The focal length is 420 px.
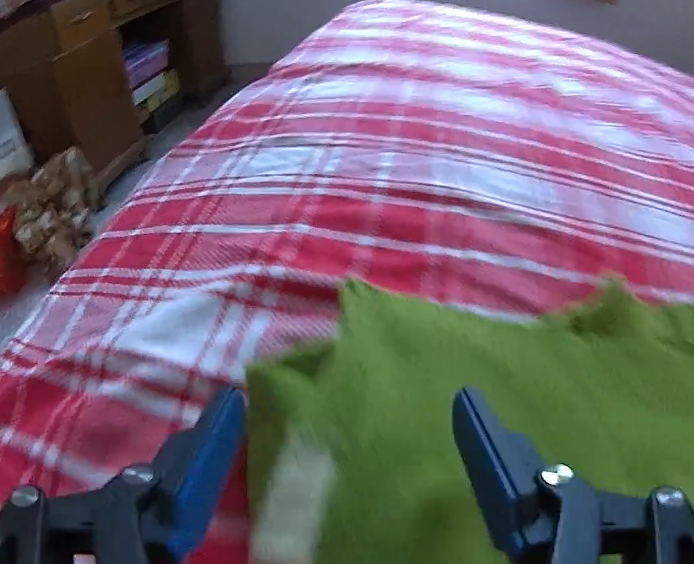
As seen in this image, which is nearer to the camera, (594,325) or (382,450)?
(382,450)

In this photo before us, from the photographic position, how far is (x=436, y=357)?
0.182 m

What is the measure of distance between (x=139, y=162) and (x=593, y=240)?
159.5 cm

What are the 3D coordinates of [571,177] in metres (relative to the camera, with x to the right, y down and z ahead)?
(0.205, -0.096, 0.329)

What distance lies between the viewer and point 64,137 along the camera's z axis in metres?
1.101

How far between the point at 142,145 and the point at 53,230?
0.572 metres

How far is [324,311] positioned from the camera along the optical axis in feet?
0.700

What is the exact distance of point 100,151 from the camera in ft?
4.023

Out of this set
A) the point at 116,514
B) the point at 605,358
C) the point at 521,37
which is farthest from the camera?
the point at 521,37

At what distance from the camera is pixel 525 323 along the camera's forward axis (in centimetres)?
20.0

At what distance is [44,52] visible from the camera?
877 mm

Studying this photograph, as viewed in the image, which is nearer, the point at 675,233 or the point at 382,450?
the point at 382,450

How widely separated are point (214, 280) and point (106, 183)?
1.361 m

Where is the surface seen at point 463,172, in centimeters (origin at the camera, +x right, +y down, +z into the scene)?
(9.2, -8.7, 31.3)

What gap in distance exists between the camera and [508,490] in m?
0.072

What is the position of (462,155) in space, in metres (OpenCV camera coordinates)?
(0.098, -0.108, 0.333)

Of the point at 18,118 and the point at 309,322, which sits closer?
the point at 309,322

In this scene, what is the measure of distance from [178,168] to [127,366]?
221 mm

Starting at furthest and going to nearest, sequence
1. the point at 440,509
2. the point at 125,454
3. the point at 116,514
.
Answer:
the point at 125,454 → the point at 440,509 → the point at 116,514

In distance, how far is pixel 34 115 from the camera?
1.041 meters

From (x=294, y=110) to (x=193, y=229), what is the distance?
198mm

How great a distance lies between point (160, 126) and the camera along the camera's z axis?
1607 mm

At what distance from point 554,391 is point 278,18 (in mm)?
2142
